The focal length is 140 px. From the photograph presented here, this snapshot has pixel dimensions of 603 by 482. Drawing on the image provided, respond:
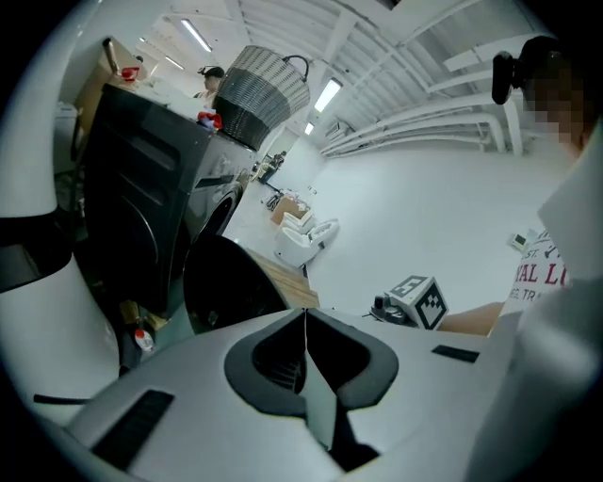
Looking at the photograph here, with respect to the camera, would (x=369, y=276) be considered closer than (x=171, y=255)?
No

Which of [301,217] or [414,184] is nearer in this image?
[414,184]

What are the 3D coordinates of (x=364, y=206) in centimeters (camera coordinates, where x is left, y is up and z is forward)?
(-86.7, 47.9, 189.7)

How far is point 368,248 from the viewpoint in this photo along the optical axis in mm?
1462

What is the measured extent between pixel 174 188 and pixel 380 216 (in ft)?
5.83

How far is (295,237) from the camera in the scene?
2.14 m

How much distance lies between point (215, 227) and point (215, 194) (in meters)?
0.42

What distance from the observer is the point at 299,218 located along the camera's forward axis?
9.769 feet

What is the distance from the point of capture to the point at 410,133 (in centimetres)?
135.9

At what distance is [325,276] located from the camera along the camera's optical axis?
1820 millimetres

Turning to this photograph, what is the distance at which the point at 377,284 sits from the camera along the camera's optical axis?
1.15 meters

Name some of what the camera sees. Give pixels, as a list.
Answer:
- door [235, 286]

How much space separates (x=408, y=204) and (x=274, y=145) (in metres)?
5.12

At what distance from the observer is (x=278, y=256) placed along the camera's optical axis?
213.6 cm

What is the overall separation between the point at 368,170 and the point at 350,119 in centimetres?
129.0

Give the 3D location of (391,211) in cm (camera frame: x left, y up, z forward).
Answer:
(-99.3, 32.7, 143.3)

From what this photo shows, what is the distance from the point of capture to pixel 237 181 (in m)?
0.50

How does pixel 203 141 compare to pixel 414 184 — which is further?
pixel 414 184
